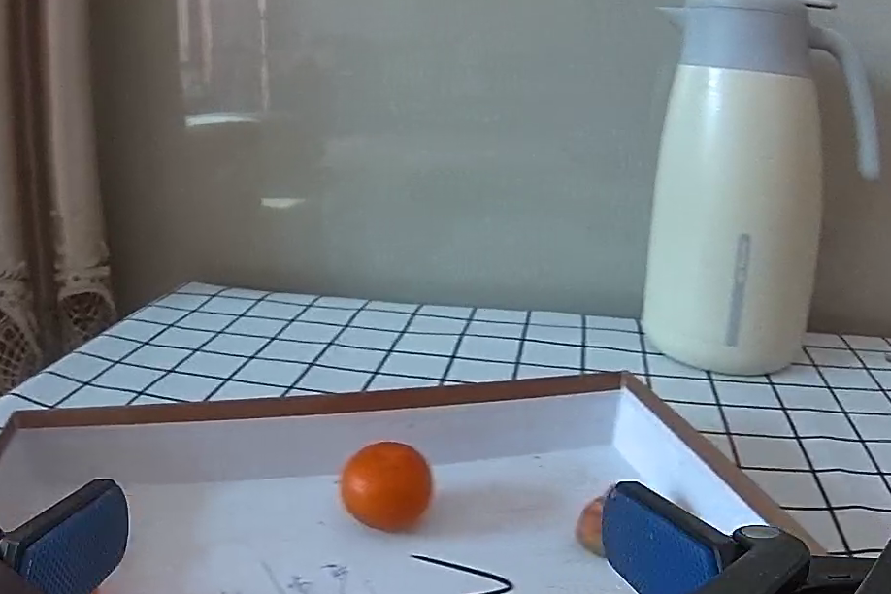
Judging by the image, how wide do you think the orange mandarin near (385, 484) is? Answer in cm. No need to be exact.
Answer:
approximately 4 centimetres
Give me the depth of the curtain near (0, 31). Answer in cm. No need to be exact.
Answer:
approximately 58 centimetres
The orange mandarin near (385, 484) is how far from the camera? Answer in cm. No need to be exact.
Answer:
approximately 32 centimetres
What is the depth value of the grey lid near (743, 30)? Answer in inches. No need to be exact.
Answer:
approximately 17 inches
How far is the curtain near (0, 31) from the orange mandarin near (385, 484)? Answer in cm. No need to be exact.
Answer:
approximately 56 centimetres
